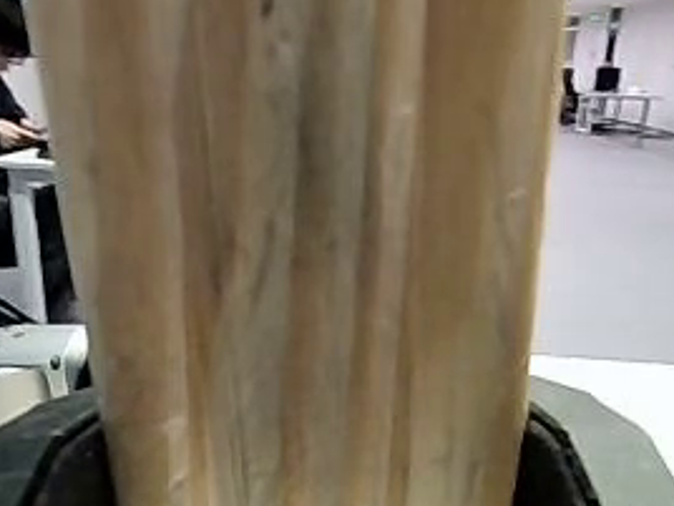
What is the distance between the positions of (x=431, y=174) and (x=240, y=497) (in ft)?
0.123

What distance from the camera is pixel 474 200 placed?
2.77 inches

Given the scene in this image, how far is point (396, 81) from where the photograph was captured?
68 mm

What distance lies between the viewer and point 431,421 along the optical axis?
0.074m

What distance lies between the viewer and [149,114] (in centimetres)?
7.1

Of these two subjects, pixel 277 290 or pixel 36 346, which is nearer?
pixel 277 290

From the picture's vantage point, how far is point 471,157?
0.070 m

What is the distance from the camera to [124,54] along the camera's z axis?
0.229 feet

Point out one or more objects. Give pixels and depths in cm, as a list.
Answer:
- clamped leg (320,212): 7.0 cm

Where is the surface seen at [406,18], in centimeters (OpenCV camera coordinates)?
(0.6, -1.9, 6.8)

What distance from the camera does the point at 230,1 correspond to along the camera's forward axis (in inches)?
2.69

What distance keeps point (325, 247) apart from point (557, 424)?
0.029 metres

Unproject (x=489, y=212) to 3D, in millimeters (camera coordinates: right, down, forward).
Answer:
(14, -3, 70)

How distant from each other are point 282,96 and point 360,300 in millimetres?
20

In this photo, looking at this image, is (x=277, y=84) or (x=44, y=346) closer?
(x=277, y=84)

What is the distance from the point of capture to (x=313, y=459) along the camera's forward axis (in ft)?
0.245
